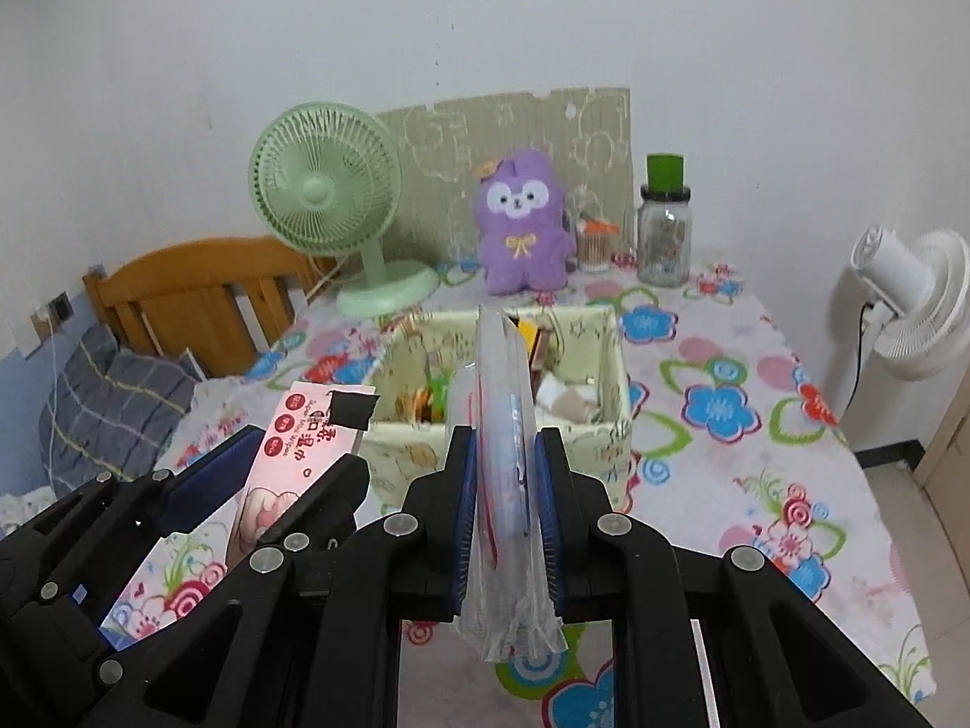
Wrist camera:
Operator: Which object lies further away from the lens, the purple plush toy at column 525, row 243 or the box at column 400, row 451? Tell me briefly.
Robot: the purple plush toy
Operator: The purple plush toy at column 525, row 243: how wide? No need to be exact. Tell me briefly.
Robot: Probably around 13 cm.
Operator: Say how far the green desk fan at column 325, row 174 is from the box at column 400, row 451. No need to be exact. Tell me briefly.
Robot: Roughly 37 cm.
